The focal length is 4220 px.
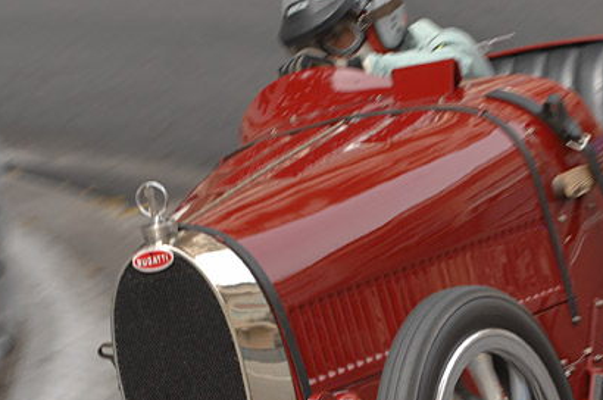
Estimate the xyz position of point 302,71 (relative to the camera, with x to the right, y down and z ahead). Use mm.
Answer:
(2, -360, 11813)

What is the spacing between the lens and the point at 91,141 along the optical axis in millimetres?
21865

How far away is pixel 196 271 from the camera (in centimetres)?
990

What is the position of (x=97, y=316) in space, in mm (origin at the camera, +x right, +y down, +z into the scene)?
(-761, 437, 15758)

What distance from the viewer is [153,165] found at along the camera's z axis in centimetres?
2025

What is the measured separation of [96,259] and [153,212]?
24.2ft

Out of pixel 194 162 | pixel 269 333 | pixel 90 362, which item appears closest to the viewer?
pixel 269 333

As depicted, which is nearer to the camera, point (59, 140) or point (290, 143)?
point (290, 143)

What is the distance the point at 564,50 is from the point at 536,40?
8431 millimetres

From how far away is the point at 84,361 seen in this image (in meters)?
14.8

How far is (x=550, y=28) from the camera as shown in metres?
22.3

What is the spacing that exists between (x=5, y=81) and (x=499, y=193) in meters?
14.6

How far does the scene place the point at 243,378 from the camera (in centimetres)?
988

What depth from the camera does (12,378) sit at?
14754mm

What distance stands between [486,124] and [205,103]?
1117 centimetres

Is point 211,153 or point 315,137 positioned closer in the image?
point 315,137

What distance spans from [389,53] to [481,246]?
180 cm

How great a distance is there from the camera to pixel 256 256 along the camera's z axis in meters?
9.83

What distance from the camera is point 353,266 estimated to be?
10.0 metres

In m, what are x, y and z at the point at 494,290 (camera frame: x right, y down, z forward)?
(0.43, 0.20, 9.47)

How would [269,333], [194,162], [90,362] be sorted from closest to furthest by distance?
[269,333] < [90,362] < [194,162]

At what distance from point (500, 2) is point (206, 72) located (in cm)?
184

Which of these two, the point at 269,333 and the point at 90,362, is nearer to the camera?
the point at 269,333
